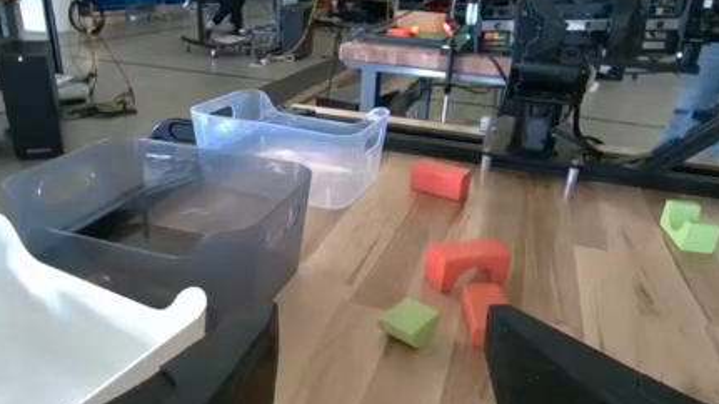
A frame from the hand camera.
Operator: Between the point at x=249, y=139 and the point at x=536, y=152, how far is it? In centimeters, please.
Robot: 37.4 cm
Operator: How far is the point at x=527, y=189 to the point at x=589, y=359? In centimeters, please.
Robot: 59.9 cm
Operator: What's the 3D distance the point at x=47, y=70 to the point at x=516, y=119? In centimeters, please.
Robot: 306.3 cm
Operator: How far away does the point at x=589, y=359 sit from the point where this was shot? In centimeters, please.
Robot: 8.0 cm
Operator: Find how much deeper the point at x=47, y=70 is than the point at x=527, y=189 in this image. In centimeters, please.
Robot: 235.0 cm
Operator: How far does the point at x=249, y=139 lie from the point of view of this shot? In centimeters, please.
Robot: 59.2 cm
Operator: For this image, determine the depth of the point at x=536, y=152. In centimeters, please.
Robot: 72.0 cm
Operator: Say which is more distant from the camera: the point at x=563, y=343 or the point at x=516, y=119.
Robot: the point at x=516, y=119
